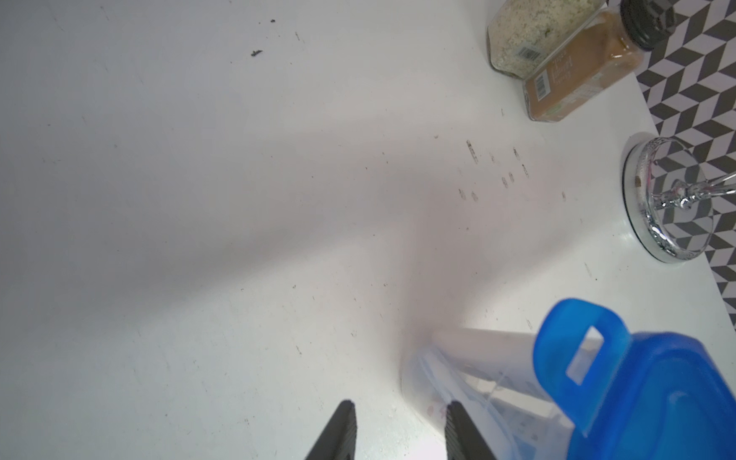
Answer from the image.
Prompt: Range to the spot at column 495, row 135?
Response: The depth is 10.8 in.

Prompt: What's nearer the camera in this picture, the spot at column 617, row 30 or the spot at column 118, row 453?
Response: Should be the spot at column 118, row 453.

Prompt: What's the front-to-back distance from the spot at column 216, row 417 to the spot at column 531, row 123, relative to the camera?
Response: Estimated 5.1 in.

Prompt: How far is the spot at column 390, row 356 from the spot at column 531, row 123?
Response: Looks like 10.4 in.

